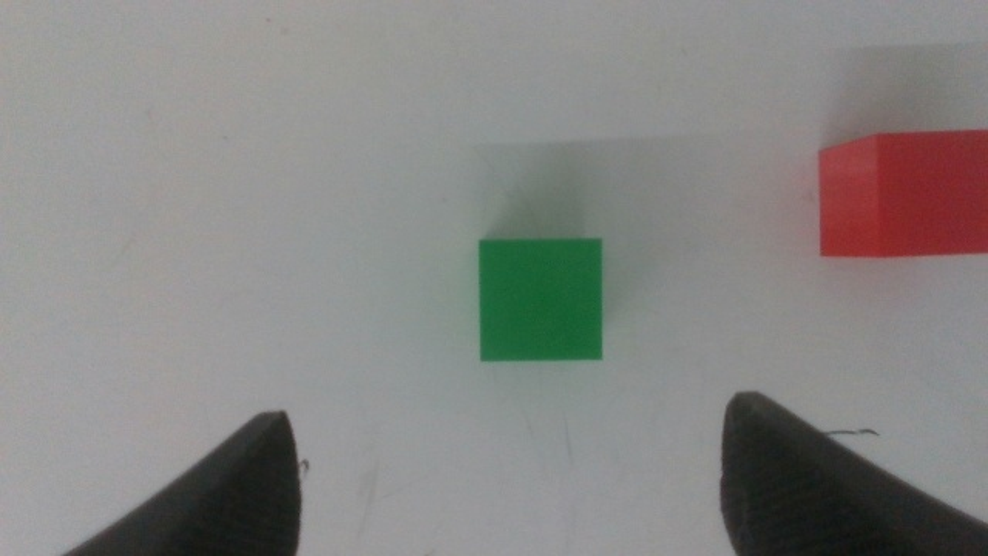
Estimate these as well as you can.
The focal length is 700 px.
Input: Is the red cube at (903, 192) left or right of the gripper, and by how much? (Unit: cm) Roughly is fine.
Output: 15 centimetres to the right
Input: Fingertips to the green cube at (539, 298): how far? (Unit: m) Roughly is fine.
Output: 0.15 metres
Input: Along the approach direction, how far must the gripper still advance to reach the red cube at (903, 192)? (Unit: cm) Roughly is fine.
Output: 15 centimetres
